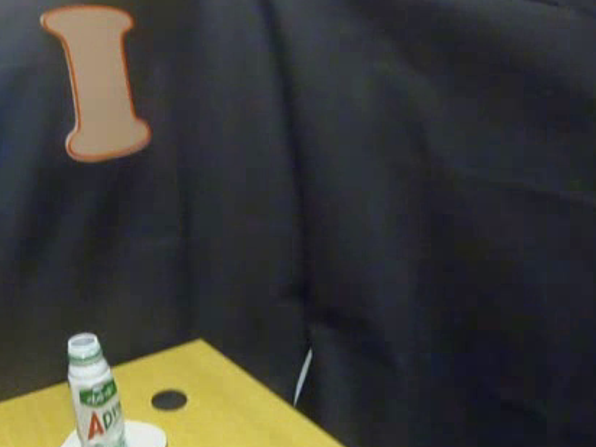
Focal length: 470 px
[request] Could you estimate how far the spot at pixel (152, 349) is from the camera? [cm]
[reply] Somewhere near 84.3 cm.
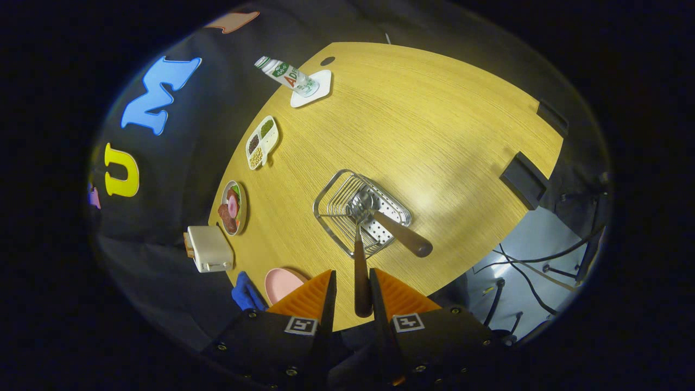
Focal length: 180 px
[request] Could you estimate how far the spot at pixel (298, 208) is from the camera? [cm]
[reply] Somewhere near 36.5 cm.
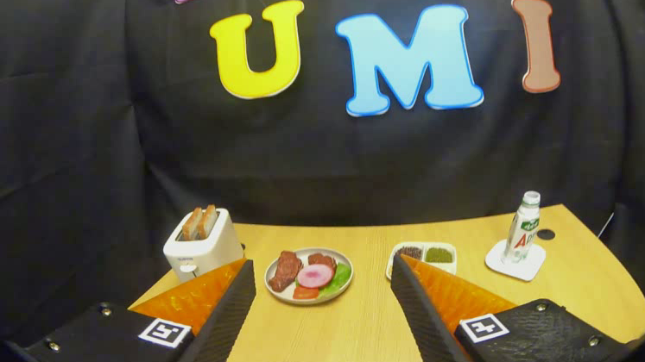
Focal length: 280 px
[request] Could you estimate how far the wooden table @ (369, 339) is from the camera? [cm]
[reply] Somewhere near 43.0 cm.
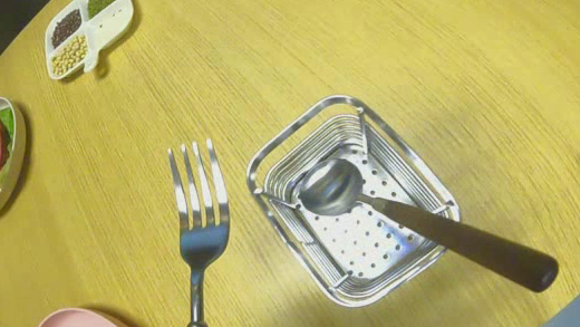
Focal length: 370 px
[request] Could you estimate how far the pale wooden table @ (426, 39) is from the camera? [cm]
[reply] Somewhere near 27.9 cm.
